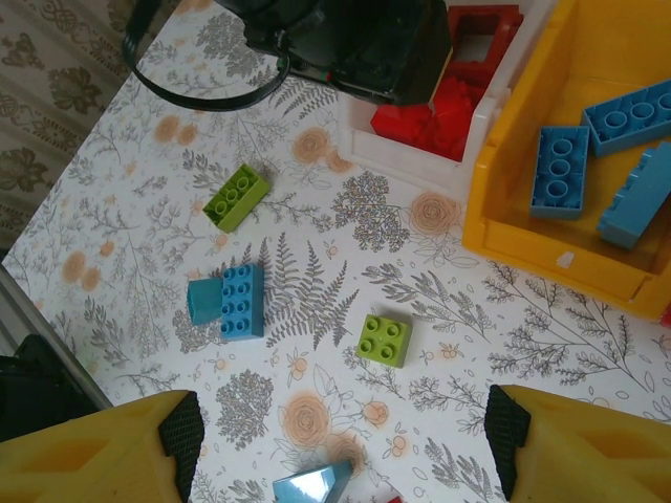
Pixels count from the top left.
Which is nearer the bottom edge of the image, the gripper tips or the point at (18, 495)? The point at (18, 495)
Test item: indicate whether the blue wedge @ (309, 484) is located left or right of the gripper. left
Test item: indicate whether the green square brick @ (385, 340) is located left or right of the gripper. right
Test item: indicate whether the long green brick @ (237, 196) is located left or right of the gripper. left
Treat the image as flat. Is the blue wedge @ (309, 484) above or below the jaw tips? Below
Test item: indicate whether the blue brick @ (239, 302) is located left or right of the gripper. left
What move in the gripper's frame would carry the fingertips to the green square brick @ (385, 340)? Right: 3.4 centimeters, down: 11.1 centimeters, forward: 17.1 centimeters
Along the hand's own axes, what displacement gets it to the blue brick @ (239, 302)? Left: 8.4 centimeters, down: 11.7 centimeters, forward: 23.1 centimeters
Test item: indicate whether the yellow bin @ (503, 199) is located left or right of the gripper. right
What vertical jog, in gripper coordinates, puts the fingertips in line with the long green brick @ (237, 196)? Down: 4.7 centimeters
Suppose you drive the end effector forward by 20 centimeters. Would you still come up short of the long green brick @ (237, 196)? Yes
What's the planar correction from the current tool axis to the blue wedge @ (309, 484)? Left: 2.0 centimeters, down: 18.4 centimeters
